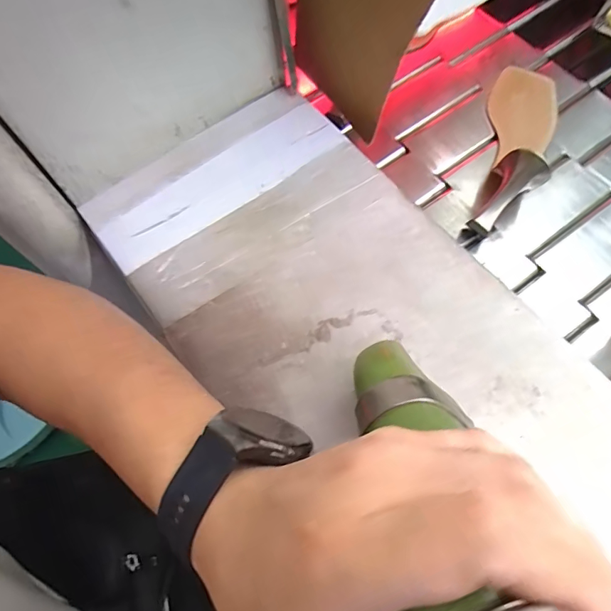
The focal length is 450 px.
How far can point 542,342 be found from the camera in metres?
0.342

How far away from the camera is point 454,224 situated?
1.500 feet

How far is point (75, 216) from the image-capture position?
417 millimetres

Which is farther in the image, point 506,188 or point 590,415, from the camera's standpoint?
point 506,188

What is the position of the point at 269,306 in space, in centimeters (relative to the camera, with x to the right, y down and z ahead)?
(-3.0, 0.1, 37.0)

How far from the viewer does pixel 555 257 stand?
0.438 meters

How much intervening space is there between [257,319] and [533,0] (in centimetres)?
55.8

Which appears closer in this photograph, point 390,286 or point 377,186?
point 390,286

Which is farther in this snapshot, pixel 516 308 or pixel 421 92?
pixel 421 92

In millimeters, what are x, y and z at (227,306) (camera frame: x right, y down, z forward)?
(-65, 1, 373)

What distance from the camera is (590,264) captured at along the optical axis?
0.432 meters

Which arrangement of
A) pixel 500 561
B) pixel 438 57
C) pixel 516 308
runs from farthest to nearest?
pixel 438 57
pixel 516 308
pixel 500 561

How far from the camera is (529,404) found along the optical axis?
1.076 feet

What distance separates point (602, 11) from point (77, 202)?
0.615m

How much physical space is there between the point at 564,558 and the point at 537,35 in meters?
0.697

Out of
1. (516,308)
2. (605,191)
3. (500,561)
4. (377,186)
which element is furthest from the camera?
(605,191)

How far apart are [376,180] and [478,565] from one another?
0.361m

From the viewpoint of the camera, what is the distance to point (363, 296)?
36.9 centimetres

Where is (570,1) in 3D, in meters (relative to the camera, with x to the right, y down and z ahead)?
(0.350, -0.400, 0.611)

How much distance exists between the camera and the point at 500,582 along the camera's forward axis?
10.3 cm

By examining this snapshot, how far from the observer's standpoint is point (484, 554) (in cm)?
10.3

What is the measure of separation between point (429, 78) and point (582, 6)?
10.70 inches

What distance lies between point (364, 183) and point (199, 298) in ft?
0.600
